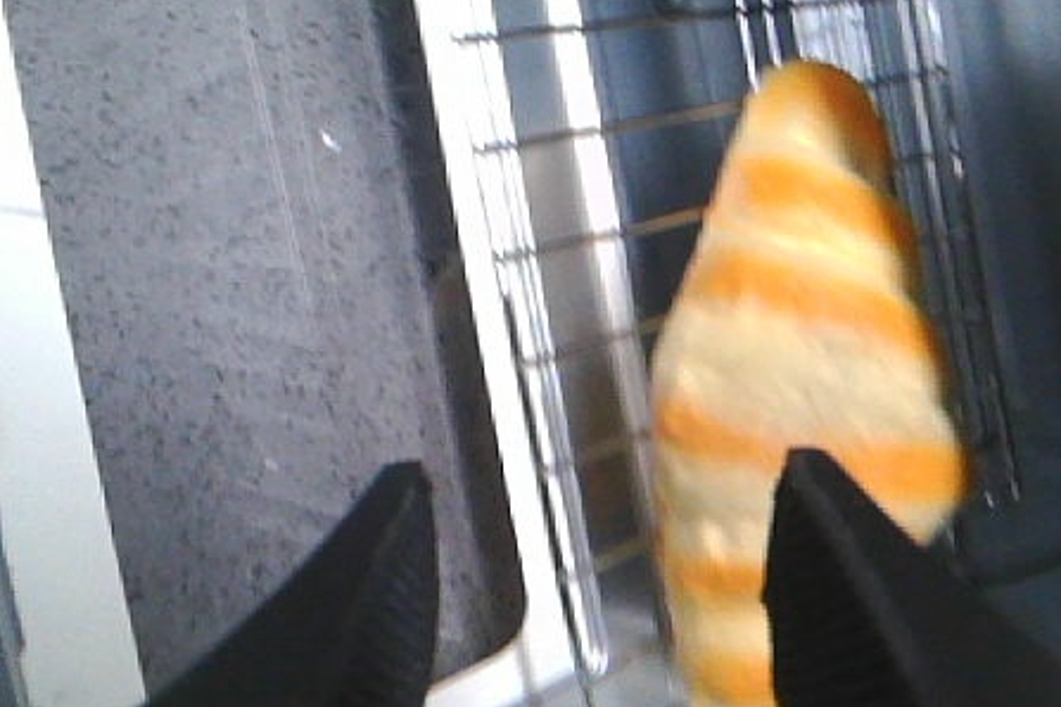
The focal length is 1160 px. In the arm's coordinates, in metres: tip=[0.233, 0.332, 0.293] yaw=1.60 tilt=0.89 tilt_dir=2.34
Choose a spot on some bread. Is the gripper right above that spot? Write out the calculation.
Bread: at (793, 338)
Spot straight below the gripper: (110, 520)
Gap right in the image ≈ 0.108 m
Gap up in the image ≈ 0.031 m
Image right, in the arm's axes = (cos(yaw), sin(yaw)) = (cos(1.60), sin(1.60)) = (-0.029, 1.000)
Image up, in the arm's axes = (-sin(yaw), cos(yaw)) = (-1.000, -0.029)
Move = gap right * image right + gap up * image up = 0.108 * (-0.029, 1.000) + 0.031 * (-1.000, -0.029) = (-0.034, 0.107) m
Target = tip + move = (0.233, 0.332) + (-0.034, 0.107) = (0.199, 0.439) m
Distance to move = sqrt((-0.034)^2 + 0.107^2) = 0.112 m
Lined up (within 0.02 m)? 0.112 >= 0.02, so no
